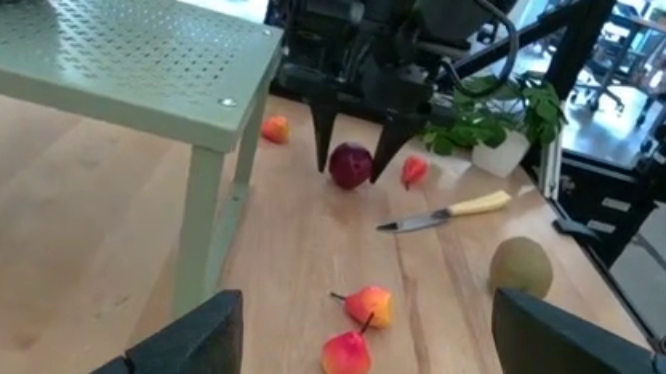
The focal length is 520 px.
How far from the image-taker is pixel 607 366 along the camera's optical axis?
7.0 cm

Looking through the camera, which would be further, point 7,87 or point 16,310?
point 16,310

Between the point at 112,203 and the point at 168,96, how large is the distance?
0.684 feet

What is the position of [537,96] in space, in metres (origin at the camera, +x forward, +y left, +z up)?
(0.667, -0.257, 0.113)

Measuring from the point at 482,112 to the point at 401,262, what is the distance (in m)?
0.32

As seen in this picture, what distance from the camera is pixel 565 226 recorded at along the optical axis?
2.047 ft

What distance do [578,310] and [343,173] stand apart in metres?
0.26

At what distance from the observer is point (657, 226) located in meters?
3.35

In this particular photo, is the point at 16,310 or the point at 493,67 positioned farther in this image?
the point at 493,67

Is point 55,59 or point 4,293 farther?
point 4,293

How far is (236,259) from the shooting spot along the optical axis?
393 mm

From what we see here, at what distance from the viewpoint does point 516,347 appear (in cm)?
9.5

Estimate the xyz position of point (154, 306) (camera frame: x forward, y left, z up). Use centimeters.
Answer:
(32.6, 11.5, -7.7)

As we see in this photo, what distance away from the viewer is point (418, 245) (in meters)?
0.49

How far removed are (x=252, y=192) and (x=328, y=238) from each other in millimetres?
89

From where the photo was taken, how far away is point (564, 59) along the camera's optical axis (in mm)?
745

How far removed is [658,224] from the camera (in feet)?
11.07
